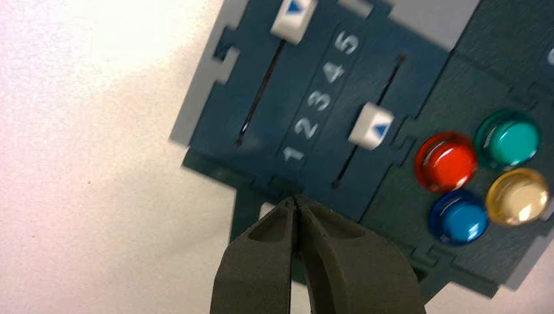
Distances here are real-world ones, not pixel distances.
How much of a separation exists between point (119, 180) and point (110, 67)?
0.090 meters

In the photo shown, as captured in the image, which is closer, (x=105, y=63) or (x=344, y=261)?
(x=344, y=261)

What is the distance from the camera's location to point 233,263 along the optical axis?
0.075 m

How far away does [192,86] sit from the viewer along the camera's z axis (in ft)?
0.707

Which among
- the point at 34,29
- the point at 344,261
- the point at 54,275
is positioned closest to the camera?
the point at 344,261

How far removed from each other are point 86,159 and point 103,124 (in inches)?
1.28

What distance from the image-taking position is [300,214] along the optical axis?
120mm

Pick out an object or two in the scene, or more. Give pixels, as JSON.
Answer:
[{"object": "slider scale", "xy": [293, 155]}]

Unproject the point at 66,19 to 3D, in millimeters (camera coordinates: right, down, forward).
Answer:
(-154, -102, 205)

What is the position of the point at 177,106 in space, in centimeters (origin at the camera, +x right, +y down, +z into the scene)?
(-7.8, -4.1, 22.2)

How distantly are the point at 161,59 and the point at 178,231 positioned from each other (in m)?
0.141

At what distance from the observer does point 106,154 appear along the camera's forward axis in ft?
0.743

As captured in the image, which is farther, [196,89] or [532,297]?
[532,297]

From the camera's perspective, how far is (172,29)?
0.210 meters

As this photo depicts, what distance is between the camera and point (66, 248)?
24.1 cm

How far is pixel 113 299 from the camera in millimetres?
253

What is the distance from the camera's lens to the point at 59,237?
239mm

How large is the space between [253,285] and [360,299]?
26 mm
